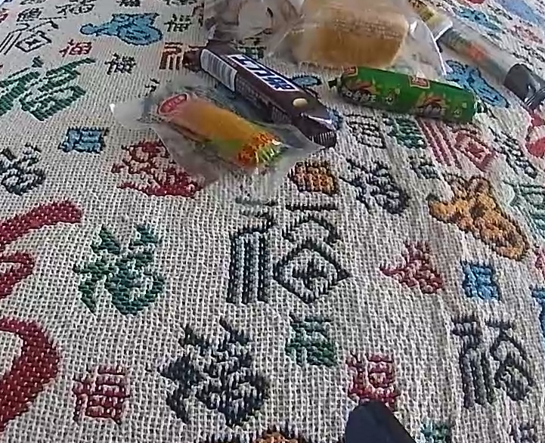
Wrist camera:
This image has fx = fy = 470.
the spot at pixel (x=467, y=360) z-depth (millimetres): 172
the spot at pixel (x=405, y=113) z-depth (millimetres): 275
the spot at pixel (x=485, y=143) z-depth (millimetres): 275
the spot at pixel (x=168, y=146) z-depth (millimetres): 224
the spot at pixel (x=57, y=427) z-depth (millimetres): 129
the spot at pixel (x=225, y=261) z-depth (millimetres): 184
